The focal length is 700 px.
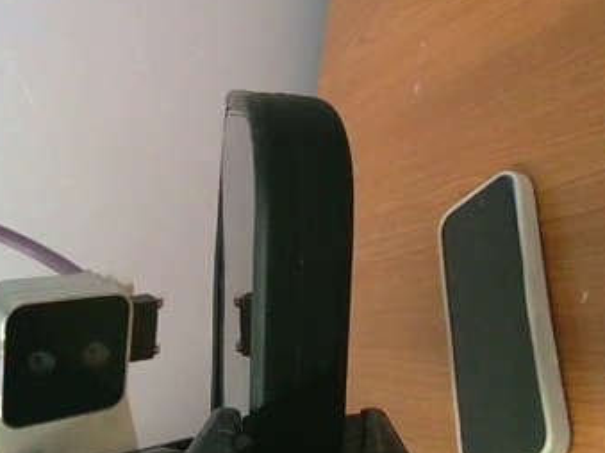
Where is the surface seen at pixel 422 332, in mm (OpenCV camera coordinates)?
(77, 68, 454)

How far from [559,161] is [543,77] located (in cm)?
5.4

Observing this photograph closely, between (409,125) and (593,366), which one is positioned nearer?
(593,366)

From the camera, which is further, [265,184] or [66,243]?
[66,243]

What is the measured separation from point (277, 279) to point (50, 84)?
703 millimetres

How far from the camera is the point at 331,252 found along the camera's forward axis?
0.258 ft

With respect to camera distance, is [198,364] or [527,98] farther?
[198,364]

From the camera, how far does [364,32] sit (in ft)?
2.094

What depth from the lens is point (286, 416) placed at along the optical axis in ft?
0.259

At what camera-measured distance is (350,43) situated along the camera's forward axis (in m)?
0.668

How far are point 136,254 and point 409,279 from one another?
348 mm

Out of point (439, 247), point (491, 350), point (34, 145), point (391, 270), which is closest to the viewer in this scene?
point (491, 350)

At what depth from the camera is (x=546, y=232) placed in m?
0.357

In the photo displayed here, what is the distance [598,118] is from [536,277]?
0.082 meters

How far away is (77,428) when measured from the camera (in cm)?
22.5

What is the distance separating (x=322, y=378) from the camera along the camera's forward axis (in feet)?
0.260

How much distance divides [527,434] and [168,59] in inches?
22.60

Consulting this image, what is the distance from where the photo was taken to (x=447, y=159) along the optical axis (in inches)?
18.22

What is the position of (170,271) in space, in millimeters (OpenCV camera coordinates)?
(-139, 48, 738)

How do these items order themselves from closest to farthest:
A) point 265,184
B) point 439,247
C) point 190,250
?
point 265,184 → point 439,247 → point 190,250

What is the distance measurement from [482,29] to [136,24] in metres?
0.436

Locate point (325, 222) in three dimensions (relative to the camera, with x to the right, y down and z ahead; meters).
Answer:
(0.003, -0.001, 0.078)

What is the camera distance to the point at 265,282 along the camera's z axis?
0.255 feet
